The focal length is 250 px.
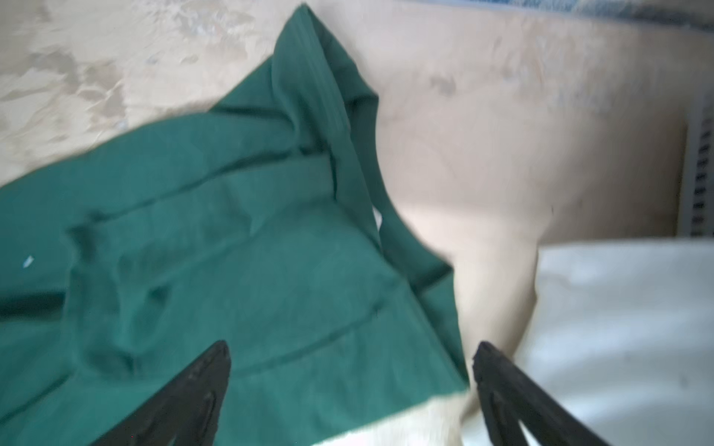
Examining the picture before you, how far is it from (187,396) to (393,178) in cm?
17.2

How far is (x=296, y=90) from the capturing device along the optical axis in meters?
0.19

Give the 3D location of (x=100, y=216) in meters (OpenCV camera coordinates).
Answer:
(-0.179, -0.003, 0.178)

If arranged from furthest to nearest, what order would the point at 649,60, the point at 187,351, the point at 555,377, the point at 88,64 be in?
the point at 649,60 > the point at 88,64 > the point at 187,351 > the point at 555,377

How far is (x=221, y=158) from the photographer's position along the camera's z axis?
18.5 centimetres

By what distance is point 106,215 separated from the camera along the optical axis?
0.18m

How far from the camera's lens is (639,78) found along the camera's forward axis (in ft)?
0.72

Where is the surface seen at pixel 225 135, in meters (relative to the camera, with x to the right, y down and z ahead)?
(-0.094, -0.058, 0.186)

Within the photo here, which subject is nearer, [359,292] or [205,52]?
[359,292]

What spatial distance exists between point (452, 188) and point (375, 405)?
0.16 metres

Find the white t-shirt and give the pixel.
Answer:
[618,328]

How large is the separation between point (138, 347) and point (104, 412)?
50mm

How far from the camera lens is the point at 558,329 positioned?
6.24 inches

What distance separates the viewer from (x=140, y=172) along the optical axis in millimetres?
181

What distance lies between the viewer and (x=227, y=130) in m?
0.19

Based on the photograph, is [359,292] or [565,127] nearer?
[359,292]

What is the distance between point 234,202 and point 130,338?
110 mm

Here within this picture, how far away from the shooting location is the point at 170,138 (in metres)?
0.18
